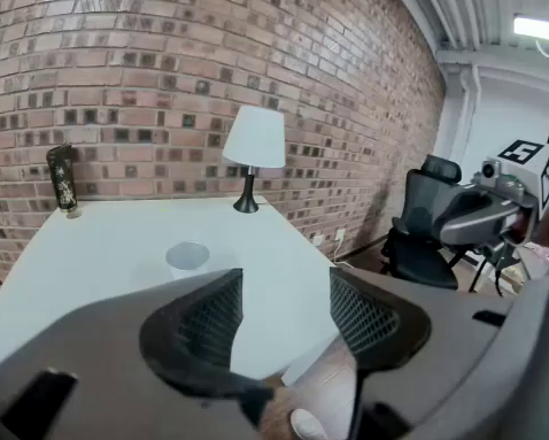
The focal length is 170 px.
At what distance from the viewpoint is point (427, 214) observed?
1.096 m

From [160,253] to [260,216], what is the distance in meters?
0.343

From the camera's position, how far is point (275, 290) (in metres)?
0.365

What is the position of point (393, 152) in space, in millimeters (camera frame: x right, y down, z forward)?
(1042, -561, 1240)

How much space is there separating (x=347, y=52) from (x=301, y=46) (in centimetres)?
30.8

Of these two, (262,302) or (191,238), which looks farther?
(191,238)

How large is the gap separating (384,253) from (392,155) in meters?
0.840

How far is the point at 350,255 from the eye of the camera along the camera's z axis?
1.717 meters

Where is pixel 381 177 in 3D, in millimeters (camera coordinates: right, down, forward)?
(937, -346, 1319)

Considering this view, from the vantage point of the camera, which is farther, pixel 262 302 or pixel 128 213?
pixel 128 213

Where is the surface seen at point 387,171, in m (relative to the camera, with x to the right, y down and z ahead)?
(1.016, -0.404, 1.331)

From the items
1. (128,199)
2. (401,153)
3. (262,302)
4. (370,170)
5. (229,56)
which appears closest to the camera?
(262,302)

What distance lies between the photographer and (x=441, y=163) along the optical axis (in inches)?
37.87

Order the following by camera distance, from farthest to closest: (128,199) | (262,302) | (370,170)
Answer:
1. (370,170)
2. (128,199)
3. (262,302)

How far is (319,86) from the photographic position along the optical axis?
638mm

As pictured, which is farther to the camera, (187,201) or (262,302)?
(187,201)

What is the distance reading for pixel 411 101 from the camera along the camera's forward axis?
105.1cm

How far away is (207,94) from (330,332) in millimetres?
732

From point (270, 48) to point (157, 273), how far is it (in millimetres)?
799

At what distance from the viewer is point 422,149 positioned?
1617 millimetres

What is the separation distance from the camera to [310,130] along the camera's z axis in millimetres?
743

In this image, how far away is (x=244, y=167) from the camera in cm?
68.7

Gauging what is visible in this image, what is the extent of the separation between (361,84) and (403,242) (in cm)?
117.5
